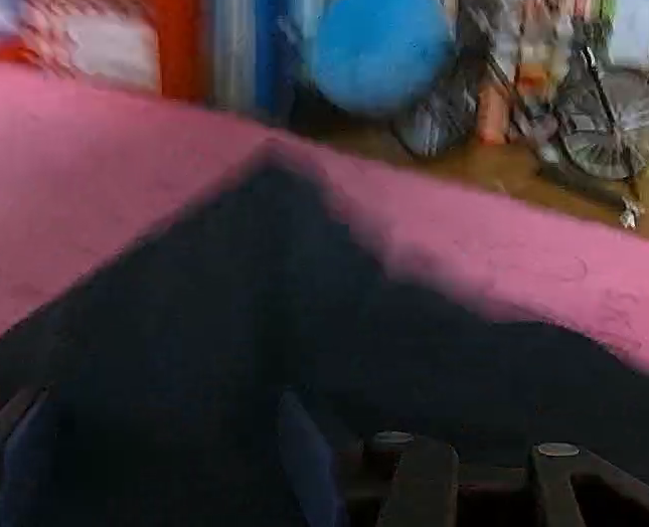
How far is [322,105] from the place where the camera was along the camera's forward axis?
41.9 centimetres

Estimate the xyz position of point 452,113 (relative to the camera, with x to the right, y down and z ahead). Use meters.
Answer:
(0.071, -0.080, 0.406)

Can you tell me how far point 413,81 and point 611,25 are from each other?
0.12m

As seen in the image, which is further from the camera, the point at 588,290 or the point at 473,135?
the point at 473,135

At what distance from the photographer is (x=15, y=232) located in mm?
313

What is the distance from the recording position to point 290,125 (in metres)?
0.43

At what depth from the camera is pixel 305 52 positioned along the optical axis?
389 mm

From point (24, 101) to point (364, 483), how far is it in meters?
0.40

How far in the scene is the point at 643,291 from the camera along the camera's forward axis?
31.7 cm

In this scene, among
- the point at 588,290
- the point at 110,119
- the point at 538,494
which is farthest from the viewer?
the point at 110,119

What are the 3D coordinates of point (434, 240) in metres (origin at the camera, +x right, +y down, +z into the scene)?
(0.049, -0.010, 0.337)

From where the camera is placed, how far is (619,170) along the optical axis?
0.40 m

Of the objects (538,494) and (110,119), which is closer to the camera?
(538,494)

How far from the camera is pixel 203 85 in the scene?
44.2 centimetres

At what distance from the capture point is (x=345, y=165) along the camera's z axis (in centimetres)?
38.9

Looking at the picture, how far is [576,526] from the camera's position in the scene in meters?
0.08

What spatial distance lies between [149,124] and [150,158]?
3.8cm

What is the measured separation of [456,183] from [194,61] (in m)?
0.17

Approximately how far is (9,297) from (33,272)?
0.71 inches

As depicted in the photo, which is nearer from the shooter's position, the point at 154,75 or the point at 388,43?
the point at 388,43

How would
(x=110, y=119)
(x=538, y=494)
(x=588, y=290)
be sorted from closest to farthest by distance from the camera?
(x=538, y=494) < (x=588, y=290) < (x=110, y=119)

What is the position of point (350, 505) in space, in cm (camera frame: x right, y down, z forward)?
(0.4, 2.9, 9.0)

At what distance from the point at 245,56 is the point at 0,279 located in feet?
0.69
